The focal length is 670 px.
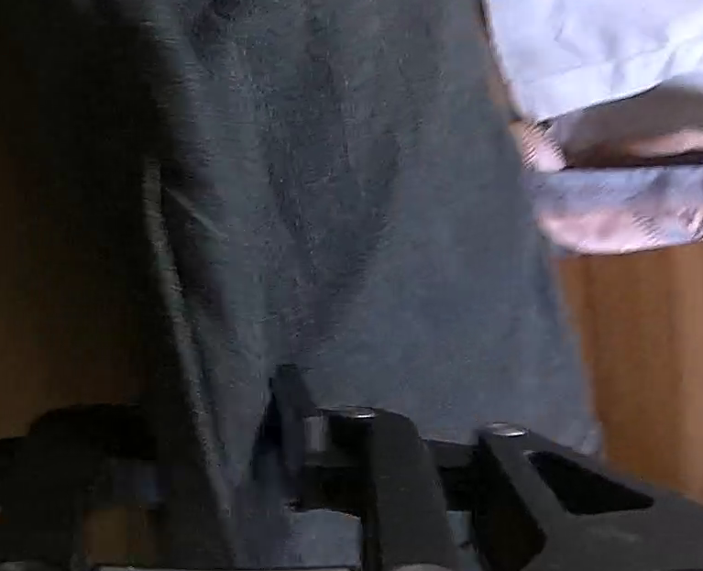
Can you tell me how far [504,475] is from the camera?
0.083m

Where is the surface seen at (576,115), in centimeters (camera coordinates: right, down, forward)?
(15.8, -11.2, 45.4)

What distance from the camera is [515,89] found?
44.6cm

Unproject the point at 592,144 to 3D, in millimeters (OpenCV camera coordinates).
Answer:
(169, -93, 458)

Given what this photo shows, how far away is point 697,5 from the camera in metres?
0.403

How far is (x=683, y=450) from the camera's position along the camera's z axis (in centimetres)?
51.7

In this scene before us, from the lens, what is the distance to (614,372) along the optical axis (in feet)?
1.782

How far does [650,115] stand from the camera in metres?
0.434

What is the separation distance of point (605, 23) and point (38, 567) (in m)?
0.469

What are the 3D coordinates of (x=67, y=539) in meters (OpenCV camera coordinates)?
(-0.028, 0.026, 0.063)

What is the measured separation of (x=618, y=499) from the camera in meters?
0.079

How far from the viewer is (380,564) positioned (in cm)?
6.5

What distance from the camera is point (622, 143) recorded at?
449 millimetres
